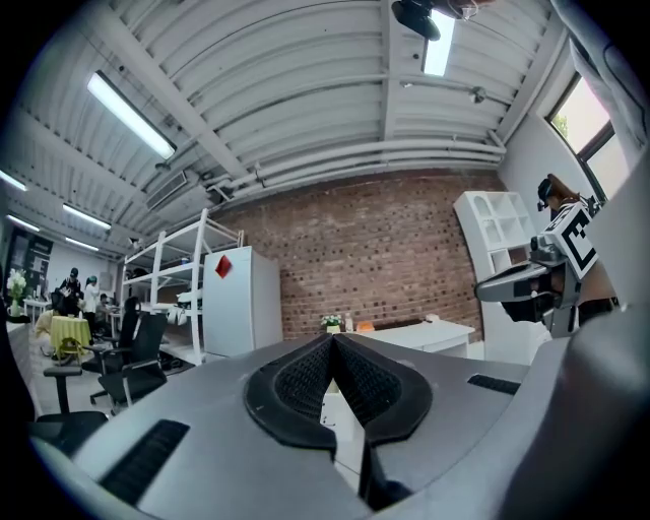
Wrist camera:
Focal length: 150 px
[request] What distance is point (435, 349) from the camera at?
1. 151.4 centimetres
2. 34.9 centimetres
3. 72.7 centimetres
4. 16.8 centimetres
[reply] 3. 72.7 centimetres
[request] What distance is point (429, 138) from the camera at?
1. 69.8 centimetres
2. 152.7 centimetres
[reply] 2. 152.7 centimetres
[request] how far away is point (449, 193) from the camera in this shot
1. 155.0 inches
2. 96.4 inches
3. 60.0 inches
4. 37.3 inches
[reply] 3. 60.0 inches
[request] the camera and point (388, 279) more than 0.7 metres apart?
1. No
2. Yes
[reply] 2. Yes
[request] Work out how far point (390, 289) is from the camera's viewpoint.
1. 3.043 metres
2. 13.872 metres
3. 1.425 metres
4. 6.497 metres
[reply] 3. 1.425 metres
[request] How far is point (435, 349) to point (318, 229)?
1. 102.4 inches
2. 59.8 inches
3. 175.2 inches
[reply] 2. 59.8 inches
